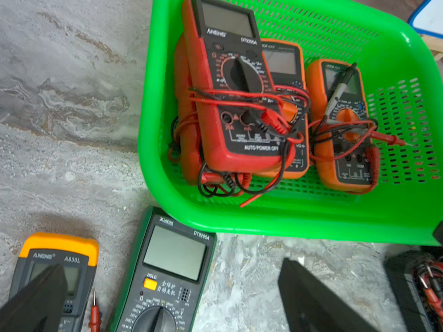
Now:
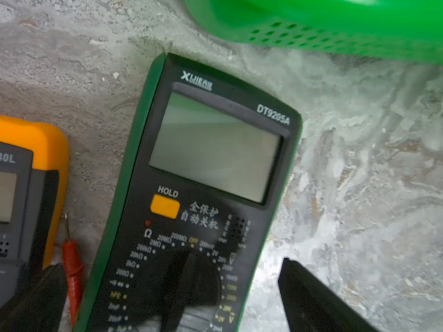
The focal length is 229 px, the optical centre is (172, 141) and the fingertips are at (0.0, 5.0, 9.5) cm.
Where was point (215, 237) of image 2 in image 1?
[173, 300]
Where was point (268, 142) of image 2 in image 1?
[199, 248]
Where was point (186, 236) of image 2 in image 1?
[160, 299]
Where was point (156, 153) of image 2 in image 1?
[146, 257]
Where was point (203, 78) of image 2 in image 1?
[169, 219]
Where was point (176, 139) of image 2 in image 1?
[156, 249]
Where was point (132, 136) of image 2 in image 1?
[135, 247]
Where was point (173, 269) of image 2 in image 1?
[153, 318]
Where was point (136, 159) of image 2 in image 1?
[137, 260]
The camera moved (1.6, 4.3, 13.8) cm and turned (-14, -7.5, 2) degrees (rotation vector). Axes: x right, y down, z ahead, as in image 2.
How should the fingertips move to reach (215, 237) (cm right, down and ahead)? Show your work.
Same point in image 1: (173, 300)
Lens distortion: small, but non-square pixels can throw off triangulation
Depth by eye ≈ 10.8 cm
Right of the camera ≈ 2.0 cm
Down from the camera ≈ 4.2 cm
Offset = (right, down, depth) - fingertips = (2.0, 4.2, 10.8) - (0.0, 5.0, 9.5) = (2.0, -0.8, 1.3) cm
Between the fingers? no
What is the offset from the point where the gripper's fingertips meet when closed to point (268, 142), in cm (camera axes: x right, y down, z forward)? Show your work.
Same point in image 1: (199, 248)
Lens distortion: small, but non-square pixels can throw off triangulation
Depth by eye ≈ 11.7 cm
Right of the camera = (x - centre x) * depth / focal length = (268 - 172) * 11.7 / 229 = 4.9 cm
Down from the camera = (y - centre y) * depth / focal length = (142 - 141) * 11.7 / 229 = 0.1 cm
Offset = (right, down, depth) - fingertips = (4.9, 0.1, 11.7) - (0.0, 5.0, 9.5) = (4.9, -4.9, 2.2) cm
Between the fingers? no
